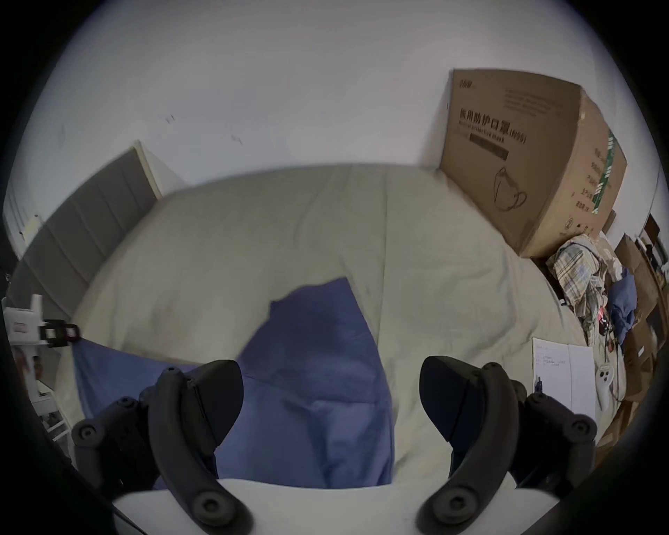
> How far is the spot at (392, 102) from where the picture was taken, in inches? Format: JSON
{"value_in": 23.4}
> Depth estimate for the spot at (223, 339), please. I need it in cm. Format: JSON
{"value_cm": 27.4}
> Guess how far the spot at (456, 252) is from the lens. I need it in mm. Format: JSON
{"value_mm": 390}
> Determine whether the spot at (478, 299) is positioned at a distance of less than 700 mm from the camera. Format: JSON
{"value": true}
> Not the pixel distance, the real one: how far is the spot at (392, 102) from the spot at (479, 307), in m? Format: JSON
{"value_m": 0.797}
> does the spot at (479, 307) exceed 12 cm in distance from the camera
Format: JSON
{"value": true}
